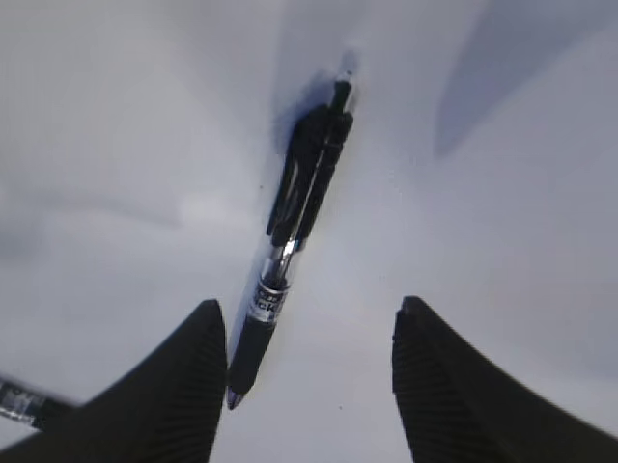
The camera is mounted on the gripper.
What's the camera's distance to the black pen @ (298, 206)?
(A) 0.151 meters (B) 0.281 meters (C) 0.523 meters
A
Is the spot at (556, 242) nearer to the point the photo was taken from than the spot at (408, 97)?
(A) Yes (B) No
B
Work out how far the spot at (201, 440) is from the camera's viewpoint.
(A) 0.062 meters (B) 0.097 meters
B
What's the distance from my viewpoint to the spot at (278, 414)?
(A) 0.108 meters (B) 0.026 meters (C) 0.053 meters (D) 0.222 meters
D
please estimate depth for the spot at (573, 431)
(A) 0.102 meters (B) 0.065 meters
B
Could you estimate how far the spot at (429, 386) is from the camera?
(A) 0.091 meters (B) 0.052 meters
A
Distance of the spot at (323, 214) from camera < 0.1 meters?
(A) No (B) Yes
A
